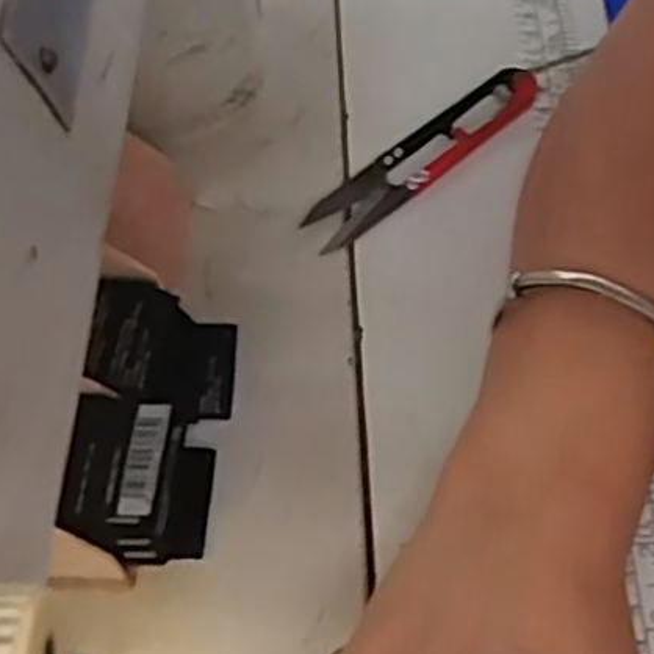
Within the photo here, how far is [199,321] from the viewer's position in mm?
348

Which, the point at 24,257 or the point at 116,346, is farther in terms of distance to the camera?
the point at 116,346

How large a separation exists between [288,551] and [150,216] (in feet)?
0.43

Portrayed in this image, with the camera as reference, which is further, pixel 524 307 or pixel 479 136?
pixel 479 136

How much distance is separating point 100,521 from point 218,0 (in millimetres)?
182

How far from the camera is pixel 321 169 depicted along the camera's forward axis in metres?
0.38

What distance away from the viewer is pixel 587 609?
23.8 centimetres

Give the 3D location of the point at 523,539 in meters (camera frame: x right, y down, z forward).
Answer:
(0.049, 0.053, 0.247)

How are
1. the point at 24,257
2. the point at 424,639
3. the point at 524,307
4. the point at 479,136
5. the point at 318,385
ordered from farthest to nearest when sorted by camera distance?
the point at 479,136
the point at 318,385
the point at 524,307
the point at 424,639
the point at 24,257

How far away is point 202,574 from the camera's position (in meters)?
0.31

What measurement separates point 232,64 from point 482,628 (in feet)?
0.75

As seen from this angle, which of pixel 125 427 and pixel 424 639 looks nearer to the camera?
pixel 424 639

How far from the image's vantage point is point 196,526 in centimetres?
31.0

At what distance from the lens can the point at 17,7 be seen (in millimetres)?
153

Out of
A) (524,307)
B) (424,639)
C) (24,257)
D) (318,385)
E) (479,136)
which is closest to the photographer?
(24,257)

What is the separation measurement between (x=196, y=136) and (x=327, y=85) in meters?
0.06

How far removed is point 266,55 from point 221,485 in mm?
175

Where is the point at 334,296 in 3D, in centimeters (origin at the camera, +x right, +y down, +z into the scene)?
(0.3, -1.1, 34.8)

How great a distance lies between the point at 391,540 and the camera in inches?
12.13

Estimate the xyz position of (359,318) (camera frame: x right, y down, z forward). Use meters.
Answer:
(0.011, -0.003, 0.345)

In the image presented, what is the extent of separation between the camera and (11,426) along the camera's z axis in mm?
140

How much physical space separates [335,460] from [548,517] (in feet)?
0.28

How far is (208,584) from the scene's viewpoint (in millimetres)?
306
